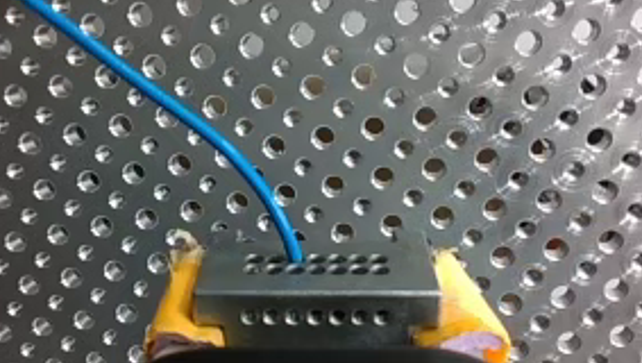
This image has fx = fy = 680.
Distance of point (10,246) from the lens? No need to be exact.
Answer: Around 29 cm.
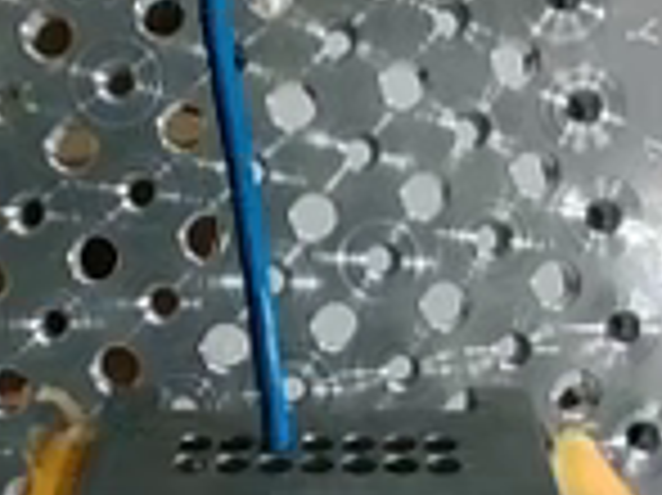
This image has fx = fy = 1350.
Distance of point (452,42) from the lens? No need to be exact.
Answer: Around 24 cm.
